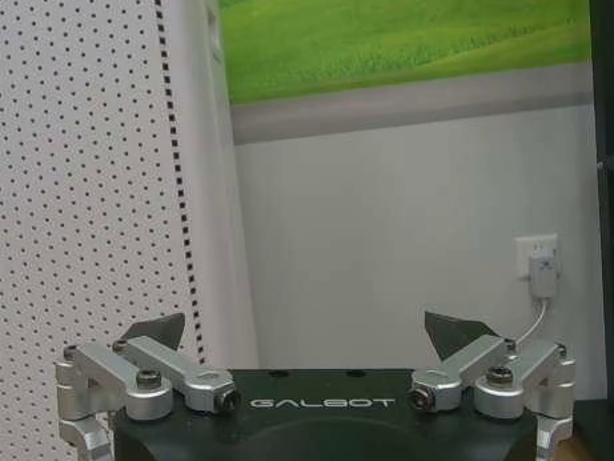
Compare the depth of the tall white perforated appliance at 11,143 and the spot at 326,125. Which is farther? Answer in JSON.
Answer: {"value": "spot at 326,125"}
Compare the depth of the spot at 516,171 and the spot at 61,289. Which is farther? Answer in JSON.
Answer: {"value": "spot at 516,171"}
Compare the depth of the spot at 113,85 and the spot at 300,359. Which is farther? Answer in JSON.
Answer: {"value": "spot at 300,359"}
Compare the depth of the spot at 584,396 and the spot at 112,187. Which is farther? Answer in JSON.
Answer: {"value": "spot at 584,396"}
